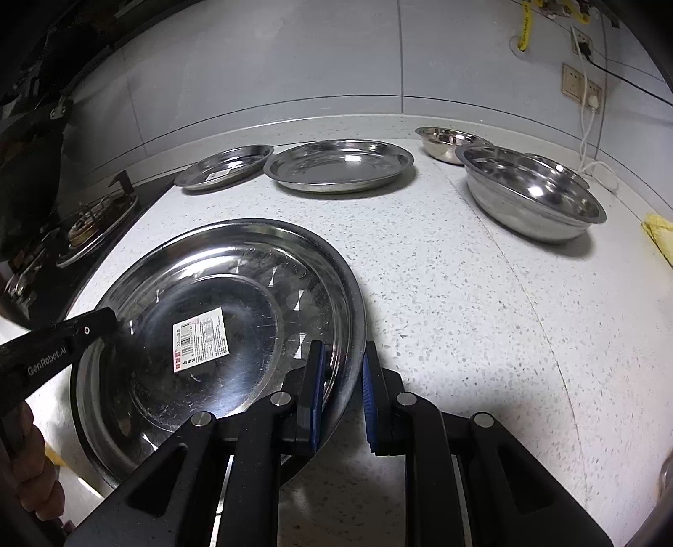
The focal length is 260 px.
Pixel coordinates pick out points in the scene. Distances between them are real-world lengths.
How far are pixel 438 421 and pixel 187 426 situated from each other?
7.5cm

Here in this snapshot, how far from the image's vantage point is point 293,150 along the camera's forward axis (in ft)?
1.146

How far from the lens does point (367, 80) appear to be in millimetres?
370

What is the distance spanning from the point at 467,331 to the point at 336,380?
83mm

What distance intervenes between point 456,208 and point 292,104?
377 mm

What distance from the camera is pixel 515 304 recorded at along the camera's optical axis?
14.7 cm

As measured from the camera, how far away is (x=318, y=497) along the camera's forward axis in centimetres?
8.3

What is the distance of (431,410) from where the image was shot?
2.74 inches

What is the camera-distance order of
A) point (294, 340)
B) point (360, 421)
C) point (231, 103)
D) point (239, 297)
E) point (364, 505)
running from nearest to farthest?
point (364, 505), point (360, 421), point (294, 340), point (239, 297), point (231, 103)

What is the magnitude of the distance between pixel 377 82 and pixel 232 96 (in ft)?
0.926

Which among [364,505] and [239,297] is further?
[239,297]

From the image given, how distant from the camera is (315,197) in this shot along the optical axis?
265 mm

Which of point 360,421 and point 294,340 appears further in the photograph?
point 294,340

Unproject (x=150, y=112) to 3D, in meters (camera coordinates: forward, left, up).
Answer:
(0.375, 0.426, 0.391)

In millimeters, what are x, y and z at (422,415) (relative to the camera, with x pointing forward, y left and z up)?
(68, -26, -40)

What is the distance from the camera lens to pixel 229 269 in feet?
0.619

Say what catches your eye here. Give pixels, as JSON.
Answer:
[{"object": "yellow cloth", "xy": [661, 235]}, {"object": "white cable", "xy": [584, 88]}]

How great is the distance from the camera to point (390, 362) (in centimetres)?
13.0
